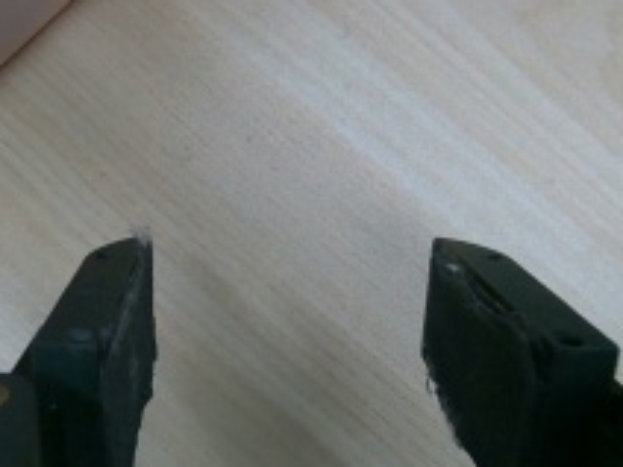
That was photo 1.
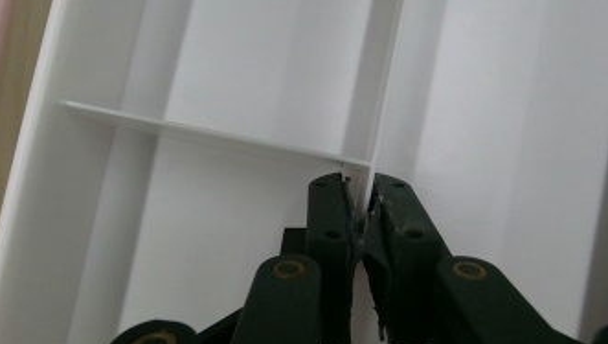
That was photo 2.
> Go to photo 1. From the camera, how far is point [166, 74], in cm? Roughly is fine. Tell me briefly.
The estimated depth of point [166, 74] from the camera is 14 cm.
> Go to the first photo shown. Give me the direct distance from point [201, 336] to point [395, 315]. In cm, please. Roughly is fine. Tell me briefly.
Point [201, 336] and point [395, 315] are 4 cm apart.
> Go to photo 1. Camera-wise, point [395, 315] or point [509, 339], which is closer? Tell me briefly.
Comparing point [395, 315] and point [509, 339], the smaller distance from the camera belongs to point [509, 339].
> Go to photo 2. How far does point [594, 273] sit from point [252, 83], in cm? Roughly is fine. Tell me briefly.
The distance separating point [252, 83] and point [594, 273] is roughly 12 cm.
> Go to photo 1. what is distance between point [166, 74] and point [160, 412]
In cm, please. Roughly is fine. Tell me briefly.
The 3D distance between point [166, 74] and point [160, 412] comes to 7 cm.
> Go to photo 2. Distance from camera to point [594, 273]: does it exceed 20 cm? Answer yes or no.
no
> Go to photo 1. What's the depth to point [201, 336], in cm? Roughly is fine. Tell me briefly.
Looking through the camera, point [201, 336] is about 13 cm away.
